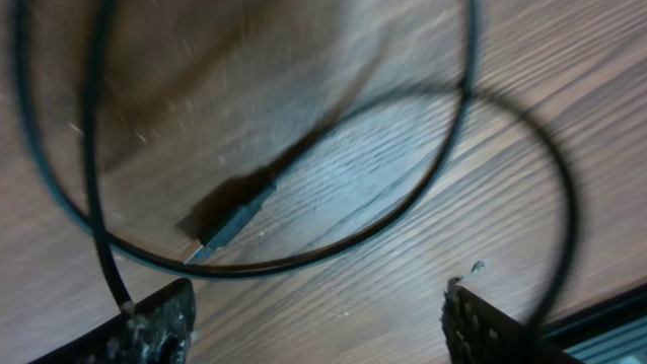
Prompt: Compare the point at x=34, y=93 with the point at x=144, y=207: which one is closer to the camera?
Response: The point at x=34, y=93

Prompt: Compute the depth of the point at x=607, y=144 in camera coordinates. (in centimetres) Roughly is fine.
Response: 16 cm

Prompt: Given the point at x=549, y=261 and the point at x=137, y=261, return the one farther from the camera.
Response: The point at x=549, y=261

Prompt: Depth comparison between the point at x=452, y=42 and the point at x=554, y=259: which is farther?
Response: The point at x=554, y=259

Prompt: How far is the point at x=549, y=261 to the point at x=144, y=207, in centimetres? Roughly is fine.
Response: 23 cm

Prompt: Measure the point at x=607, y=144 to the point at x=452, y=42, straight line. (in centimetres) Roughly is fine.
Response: 10 cm

